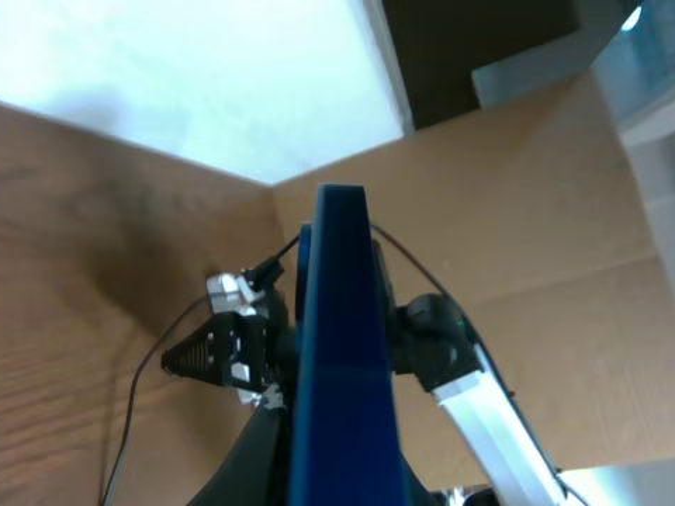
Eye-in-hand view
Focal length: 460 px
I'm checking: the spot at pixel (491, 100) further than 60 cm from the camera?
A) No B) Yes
B)
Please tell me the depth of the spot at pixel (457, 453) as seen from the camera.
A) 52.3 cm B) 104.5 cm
B)
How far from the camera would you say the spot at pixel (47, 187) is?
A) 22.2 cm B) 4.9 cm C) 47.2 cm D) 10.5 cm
C)
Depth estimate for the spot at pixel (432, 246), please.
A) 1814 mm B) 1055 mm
B)
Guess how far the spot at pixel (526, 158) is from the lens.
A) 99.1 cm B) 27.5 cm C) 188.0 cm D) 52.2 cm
A)
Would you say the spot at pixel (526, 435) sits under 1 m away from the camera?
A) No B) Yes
B)
